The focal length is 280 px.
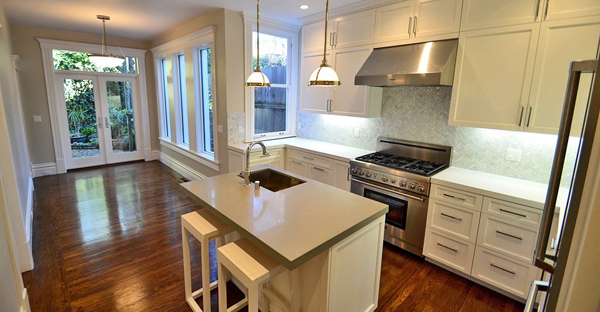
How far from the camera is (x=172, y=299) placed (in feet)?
7.55

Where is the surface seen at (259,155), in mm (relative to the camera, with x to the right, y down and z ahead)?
(-563, -13, 3939)

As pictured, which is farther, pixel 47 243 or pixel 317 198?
pixel 47 243

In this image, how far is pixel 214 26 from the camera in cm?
400

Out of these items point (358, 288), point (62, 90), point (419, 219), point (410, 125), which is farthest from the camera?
point (62, 90)

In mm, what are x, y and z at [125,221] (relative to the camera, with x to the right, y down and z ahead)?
(-2243, 847, 3621)

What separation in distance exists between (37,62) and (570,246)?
24.1 feet

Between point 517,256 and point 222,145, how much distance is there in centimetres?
367

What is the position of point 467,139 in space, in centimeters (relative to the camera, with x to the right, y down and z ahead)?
(173, -17, 292)

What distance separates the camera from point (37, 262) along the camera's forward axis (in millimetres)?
2746

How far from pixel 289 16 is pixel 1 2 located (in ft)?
12.1

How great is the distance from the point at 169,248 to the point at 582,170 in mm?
3275

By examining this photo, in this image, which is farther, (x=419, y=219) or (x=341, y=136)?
(x=341, y=136)

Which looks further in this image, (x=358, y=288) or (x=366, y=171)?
(x=366, y=171)

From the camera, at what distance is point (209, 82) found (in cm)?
472

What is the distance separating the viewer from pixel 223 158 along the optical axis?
430cm

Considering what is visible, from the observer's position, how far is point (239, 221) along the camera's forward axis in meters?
1.73

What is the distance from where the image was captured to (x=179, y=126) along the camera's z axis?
5.62m

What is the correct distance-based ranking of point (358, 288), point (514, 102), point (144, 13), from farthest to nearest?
point (144, 13) → point (514, 102) → point (358, 288)

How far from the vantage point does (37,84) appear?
206 inches

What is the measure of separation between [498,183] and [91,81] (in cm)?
718

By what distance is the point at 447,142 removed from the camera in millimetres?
3064

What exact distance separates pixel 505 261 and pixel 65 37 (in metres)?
7.55
